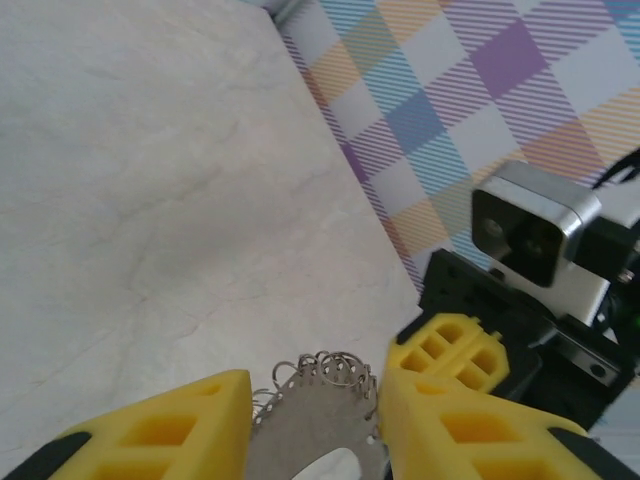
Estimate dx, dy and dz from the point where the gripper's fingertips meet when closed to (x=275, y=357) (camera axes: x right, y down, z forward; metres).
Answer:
(-0.043, 0.090, 0.329)

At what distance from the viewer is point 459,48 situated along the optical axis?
655 mm

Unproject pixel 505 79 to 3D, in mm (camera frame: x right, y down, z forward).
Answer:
(310, -262, 631)

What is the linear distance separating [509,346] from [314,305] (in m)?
0.346

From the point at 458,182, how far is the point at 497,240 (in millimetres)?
575

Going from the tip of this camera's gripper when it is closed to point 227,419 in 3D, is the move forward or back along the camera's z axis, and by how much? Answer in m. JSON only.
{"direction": "back", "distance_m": 0.020}

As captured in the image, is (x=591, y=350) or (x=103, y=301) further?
(x=103, y=301)

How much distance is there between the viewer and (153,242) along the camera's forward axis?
0.374m

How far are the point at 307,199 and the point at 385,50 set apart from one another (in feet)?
1.144

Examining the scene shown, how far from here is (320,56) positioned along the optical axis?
0.791 m

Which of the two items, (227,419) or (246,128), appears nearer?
(227,419)

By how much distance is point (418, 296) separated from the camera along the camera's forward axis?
71.7 centimetres

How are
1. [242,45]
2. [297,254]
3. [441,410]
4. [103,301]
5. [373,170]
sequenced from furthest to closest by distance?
[373,170], [242,45], [297,254], [103,301], [441,410]

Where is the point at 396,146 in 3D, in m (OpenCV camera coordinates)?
(0.158, -0.182, 0.755)

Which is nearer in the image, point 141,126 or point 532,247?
point 532,247

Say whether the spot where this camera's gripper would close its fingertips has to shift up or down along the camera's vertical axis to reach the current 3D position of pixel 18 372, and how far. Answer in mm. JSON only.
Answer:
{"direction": "down", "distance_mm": 53}

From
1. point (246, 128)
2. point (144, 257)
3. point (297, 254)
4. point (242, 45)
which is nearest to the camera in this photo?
point (144, 257)

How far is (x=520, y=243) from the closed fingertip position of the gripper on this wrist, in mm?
117

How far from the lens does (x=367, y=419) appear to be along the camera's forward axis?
0.527 ft

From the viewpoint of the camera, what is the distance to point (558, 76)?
1.944ft

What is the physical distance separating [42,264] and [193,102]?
0.281 metres

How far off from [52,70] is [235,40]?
32.5 centimetres

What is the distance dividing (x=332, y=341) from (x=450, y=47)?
528 mm

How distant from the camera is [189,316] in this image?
36.9 centimetres

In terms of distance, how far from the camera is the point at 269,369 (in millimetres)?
410

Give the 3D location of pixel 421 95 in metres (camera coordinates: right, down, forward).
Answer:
(0.194, -0.264, 0.707)

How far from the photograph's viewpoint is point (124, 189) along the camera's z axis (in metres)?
0.375
